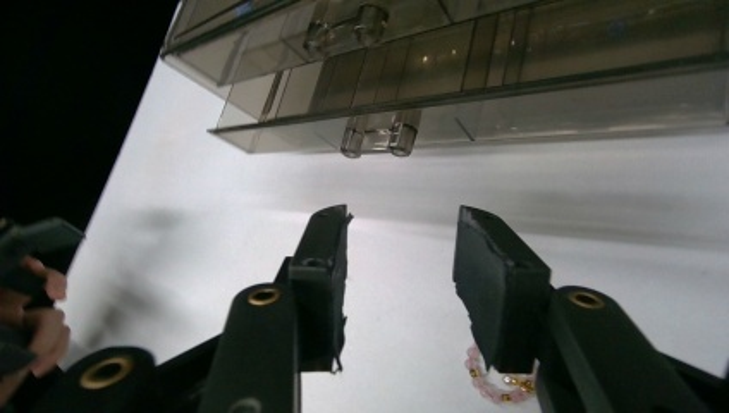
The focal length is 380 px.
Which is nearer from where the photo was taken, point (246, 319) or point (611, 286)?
point (246, 319)

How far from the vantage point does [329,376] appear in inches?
7.83

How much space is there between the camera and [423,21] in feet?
0.42

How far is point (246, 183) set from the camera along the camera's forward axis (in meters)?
0.31

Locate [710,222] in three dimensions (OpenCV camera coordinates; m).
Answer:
(0.116, 0.005, 0.124)

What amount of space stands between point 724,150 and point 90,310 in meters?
0.55

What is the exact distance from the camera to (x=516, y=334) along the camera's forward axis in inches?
2.79

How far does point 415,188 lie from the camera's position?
20.3 cm

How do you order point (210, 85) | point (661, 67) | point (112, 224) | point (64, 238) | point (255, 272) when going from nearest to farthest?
1. point (661, 67)
2. point (210, 85)
3. point (255, 272)
4. point (64, 238)
5. point (112, 224)

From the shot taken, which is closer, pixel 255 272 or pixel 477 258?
pixel 477 258

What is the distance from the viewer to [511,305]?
69 mm

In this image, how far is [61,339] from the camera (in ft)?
1.09

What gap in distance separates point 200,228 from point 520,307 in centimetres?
31.3

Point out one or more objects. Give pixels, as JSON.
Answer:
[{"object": "bracelet", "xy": [490, 388]}]

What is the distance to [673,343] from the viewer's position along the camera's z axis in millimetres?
121

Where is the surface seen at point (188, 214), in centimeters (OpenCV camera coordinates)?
(-16.6, 0.7, 35.1)

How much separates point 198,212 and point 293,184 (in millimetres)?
125
